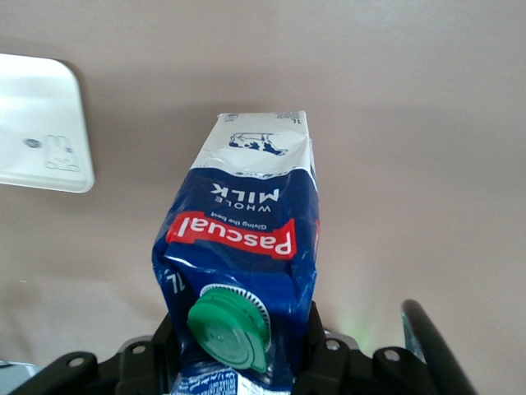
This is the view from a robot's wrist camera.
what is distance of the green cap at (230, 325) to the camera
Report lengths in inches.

Looks like 4.3 in.

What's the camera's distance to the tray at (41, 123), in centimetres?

51.4 cm, roughly.

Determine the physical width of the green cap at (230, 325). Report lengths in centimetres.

Approximately 3.1 cm.

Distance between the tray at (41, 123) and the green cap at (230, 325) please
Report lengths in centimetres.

56.3 cm

